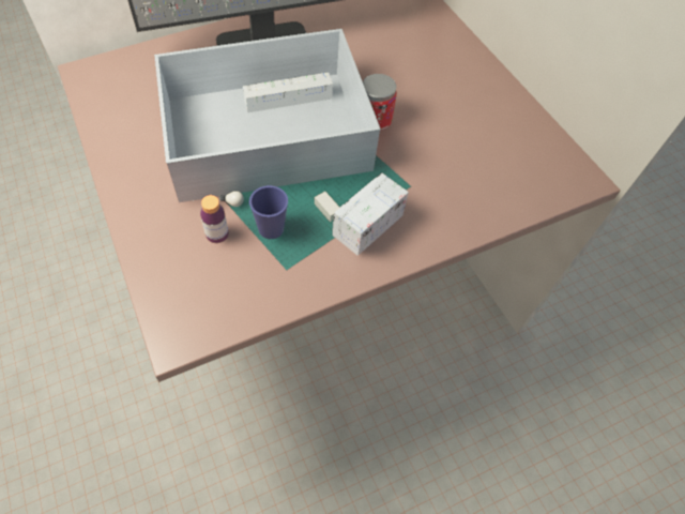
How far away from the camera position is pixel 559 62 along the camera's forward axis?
1.21 meters

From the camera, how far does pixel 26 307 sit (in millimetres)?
1693

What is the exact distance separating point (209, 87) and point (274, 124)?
17.9cm

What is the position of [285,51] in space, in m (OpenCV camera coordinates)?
(-0.125, -0.445, 1.230)

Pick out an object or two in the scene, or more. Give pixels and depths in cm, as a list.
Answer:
- box [288,92]: 122.6 cm
- jar [381,97]: 115.5 cm
- bottle [214,220]: 100.4 cm

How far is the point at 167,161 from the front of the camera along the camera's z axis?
100.8cm

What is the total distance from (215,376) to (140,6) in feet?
3.22

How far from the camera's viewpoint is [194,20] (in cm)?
123.0

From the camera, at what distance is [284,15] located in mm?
1433

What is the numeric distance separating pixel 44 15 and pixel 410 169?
88.1 cm

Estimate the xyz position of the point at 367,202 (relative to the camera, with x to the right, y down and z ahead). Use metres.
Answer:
(0.045, -0.098, 1.040)

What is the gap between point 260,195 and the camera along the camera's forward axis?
103.8 centimetres

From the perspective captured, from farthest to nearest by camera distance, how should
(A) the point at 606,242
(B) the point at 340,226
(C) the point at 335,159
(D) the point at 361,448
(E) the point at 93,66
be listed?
(A) the point at 606,242 → (D) the point at 361,448 → (E) the point at 93,66 → (C) the point at 335,159 → (B) the point at 340,226

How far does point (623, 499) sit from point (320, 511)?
0.78 m

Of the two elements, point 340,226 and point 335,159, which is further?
point 335,159

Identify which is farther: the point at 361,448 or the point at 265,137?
the point at 361,448

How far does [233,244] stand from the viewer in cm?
106.5

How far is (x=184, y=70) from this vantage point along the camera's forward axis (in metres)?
1.20
